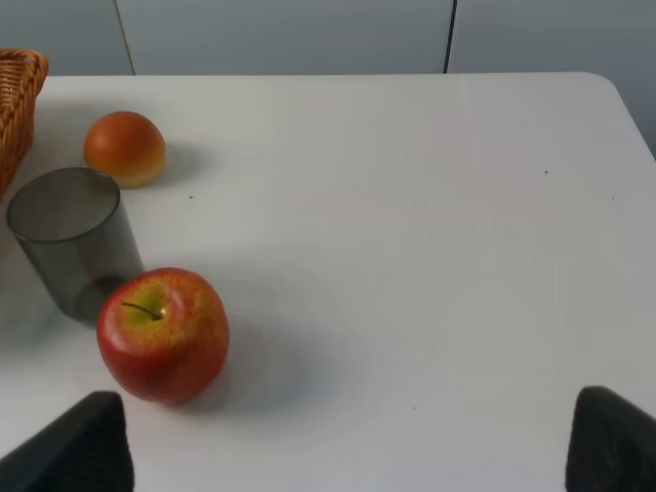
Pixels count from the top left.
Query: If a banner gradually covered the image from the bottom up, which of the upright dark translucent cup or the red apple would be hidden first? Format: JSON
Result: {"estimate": "the red apple"}
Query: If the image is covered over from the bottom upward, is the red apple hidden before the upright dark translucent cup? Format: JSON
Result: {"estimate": "yes"}
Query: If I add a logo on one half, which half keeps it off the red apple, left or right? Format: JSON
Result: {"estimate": "right"}
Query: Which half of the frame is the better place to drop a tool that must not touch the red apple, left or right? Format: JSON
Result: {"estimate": "right"}
